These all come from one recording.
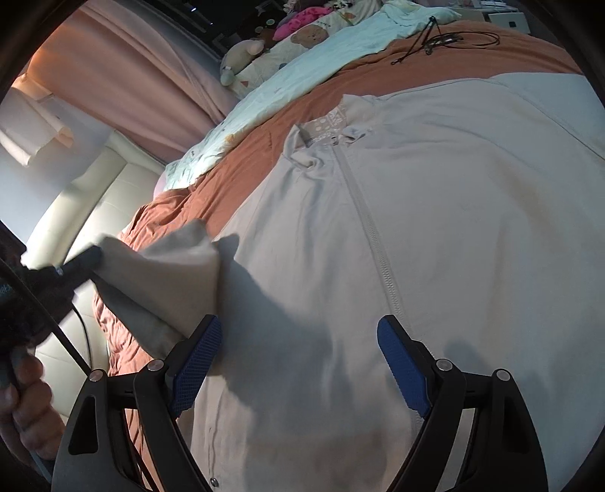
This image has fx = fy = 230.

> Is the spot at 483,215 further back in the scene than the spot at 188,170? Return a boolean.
False
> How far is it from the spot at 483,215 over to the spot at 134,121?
approx 70.0 inches
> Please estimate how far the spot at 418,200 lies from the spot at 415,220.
It's about 1.0 inches.
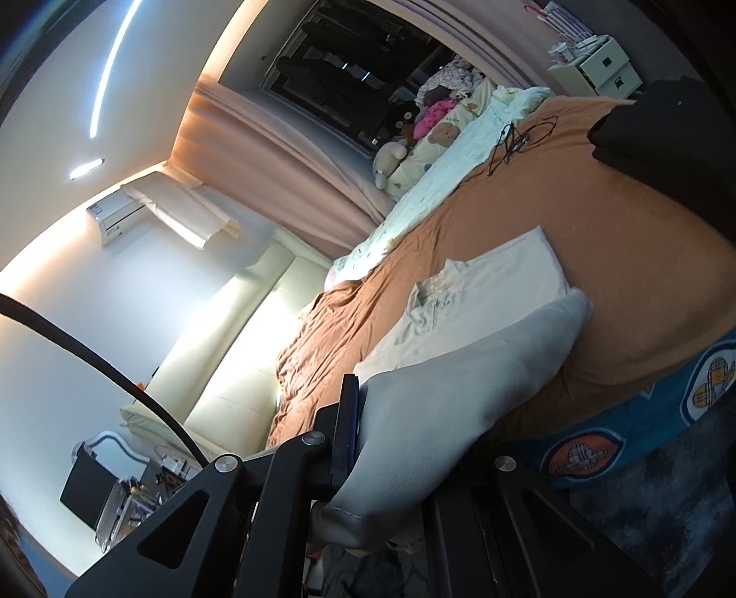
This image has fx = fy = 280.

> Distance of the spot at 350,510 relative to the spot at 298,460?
approx 0.8 inches
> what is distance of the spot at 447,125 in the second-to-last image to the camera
About 9.6 inches.
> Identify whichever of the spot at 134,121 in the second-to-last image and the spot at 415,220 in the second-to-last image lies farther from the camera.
The spot at 134,121 in the second-to-last image.
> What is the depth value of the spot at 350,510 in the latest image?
2.4 inches or so.
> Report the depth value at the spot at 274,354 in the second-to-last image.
Roughly 9.6 inches.
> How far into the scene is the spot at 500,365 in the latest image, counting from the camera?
Looks like 3.4 inches.
